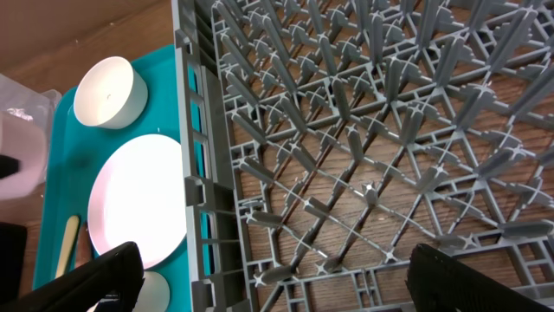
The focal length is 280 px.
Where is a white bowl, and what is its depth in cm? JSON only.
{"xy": [112, 90], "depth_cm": 46.6}
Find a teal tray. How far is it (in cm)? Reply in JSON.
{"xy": [83, 146], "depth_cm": 48.5}
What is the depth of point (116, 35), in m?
0.55
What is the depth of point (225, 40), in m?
0.33
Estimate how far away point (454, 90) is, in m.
0.30
